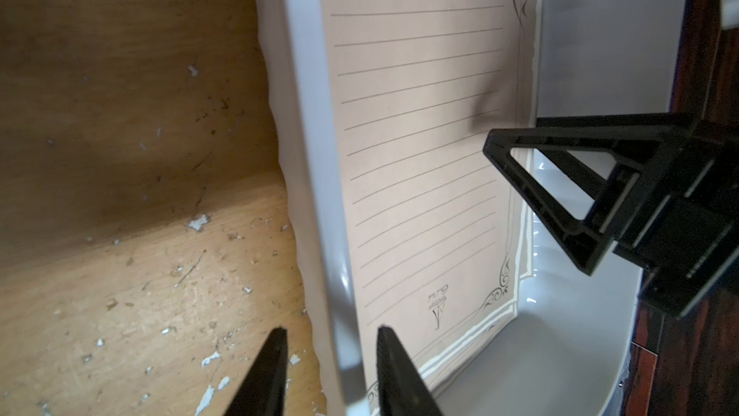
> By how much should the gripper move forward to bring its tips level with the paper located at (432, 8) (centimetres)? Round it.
12 centimetres
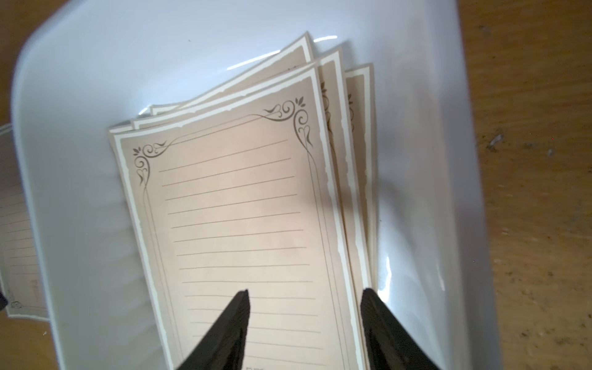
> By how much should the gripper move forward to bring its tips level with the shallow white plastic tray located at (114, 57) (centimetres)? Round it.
9 centimetres
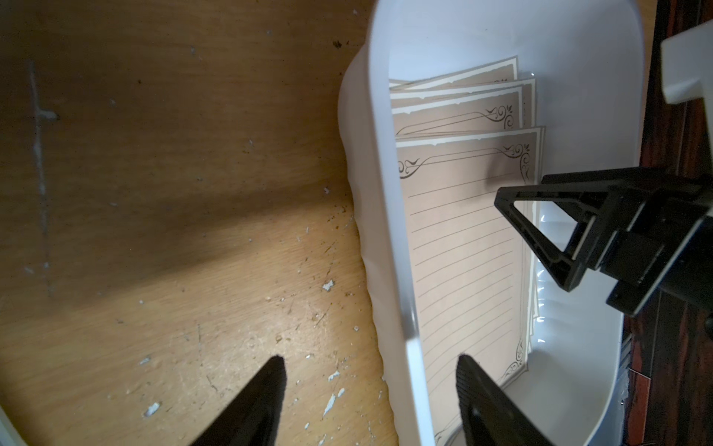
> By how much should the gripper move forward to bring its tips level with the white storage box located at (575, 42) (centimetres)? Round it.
16 centimetres
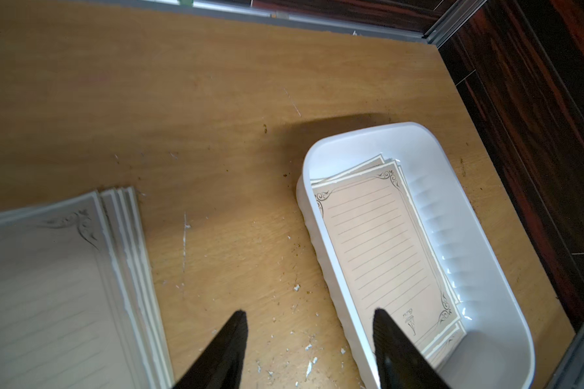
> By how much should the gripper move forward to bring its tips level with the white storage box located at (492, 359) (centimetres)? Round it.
11 centimetres
